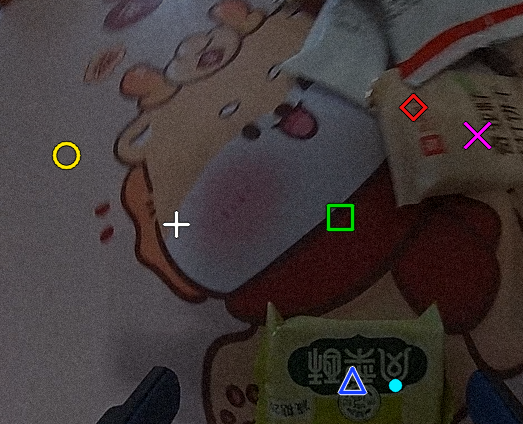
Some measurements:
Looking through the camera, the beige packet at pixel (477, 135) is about 118 mm away.
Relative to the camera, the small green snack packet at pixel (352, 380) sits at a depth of 95 mm.
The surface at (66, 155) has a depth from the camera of 183 mm.
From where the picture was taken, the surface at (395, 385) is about 91 mm away.
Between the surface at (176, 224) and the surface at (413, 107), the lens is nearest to the surface at (413, 107).
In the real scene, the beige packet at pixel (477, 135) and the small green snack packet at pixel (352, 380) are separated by 108 mm, point to point.
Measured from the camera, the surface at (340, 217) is 134 mm away.
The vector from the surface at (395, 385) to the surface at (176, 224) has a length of 109 mm.
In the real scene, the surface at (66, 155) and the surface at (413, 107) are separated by 187 mm, point to point.
